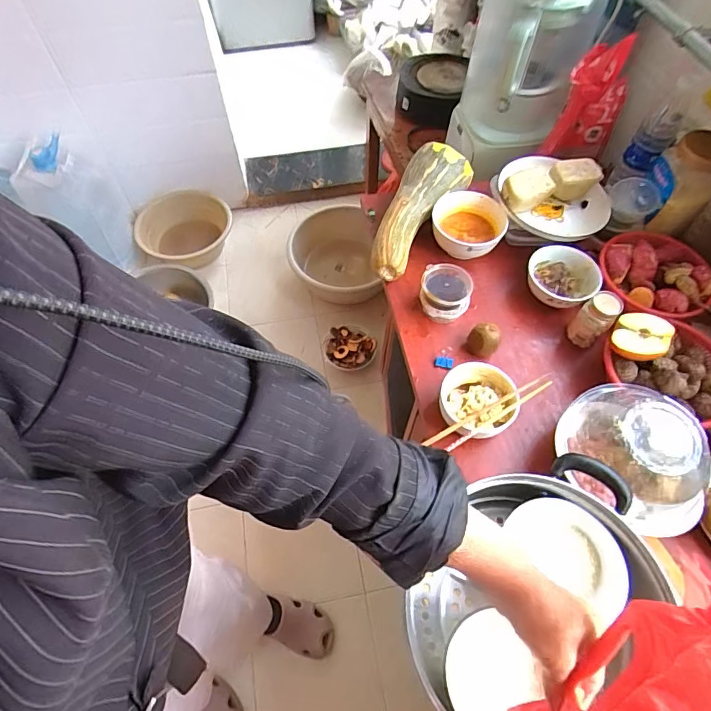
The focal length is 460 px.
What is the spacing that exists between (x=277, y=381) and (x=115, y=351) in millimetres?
88

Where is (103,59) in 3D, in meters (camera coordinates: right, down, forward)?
(-0.748, -0.881, 1.377)

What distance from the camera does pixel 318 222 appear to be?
5.510 ft

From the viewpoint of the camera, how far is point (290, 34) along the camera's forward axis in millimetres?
2209

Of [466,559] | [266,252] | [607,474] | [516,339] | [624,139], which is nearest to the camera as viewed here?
[466,559]

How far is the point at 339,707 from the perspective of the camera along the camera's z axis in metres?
1.055

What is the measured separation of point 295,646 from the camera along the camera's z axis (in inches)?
42.24

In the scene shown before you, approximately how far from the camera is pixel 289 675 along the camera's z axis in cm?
107.8

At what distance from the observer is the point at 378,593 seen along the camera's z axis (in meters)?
1.129

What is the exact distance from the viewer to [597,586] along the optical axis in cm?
52.0

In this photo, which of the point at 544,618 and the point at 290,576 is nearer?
the point at 544,618

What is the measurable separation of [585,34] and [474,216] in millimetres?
360

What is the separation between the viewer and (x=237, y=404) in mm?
238

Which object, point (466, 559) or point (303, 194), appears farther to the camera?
point (303, 194)

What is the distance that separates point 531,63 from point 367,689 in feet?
4.461

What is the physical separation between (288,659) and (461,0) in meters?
1.747

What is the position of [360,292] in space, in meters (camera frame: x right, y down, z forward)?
(0.016, -0.196, 1.447)

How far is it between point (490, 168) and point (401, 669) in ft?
3.808

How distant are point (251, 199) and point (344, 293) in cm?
66.6

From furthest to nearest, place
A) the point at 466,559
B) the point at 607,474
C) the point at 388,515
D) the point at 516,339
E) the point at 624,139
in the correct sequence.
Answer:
1. the point at 624,139
2. the point at 516,339
3. the point at 607,474
4. the point at 466,559
5. the point at 388,515

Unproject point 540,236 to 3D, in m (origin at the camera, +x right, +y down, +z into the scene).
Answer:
(0.315, -0.202, 0.790)

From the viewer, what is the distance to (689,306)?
0.687m

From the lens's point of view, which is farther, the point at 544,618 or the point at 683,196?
the point at 683,196
